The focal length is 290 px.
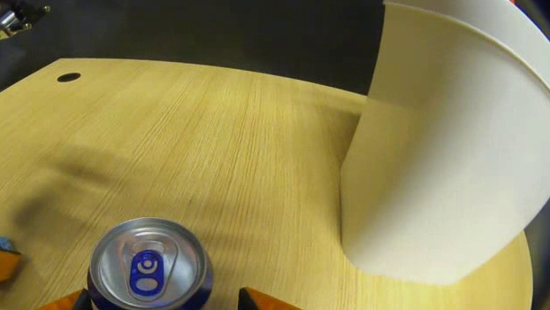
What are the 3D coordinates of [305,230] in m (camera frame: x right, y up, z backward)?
(0.036, -0.088, -0.295)

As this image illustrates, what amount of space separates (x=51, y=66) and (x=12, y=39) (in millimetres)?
148

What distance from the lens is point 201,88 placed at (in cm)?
51.5

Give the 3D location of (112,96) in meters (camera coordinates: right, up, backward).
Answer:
(-0.286, 0.130, -0.447)

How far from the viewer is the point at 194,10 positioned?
19.84 inches

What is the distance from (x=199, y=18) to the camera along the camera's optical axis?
0.52 m

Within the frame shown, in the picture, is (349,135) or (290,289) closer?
(290,289)

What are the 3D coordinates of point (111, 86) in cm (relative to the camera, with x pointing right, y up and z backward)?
(-30.6, 16.2, -47.6)

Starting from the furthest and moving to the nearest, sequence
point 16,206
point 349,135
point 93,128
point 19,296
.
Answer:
point 349,135
point 93,128
point 16,206
point 19,296

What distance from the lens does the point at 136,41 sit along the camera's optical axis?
1.841 ft

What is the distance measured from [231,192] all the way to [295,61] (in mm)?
390

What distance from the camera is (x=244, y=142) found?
1.310ft

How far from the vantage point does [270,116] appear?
1.534 feet

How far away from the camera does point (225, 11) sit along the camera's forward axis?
0.50m

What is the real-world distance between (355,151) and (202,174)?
0.610 ft

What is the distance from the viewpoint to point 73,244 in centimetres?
20.6

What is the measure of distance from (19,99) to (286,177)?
54.9 cm

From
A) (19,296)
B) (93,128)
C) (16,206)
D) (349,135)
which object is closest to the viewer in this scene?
(19,296)

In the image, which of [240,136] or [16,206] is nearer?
[16,206]

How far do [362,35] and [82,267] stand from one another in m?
0.61

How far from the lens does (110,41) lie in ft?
1.84

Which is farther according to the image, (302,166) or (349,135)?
(349,135)

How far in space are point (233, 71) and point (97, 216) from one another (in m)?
0.47
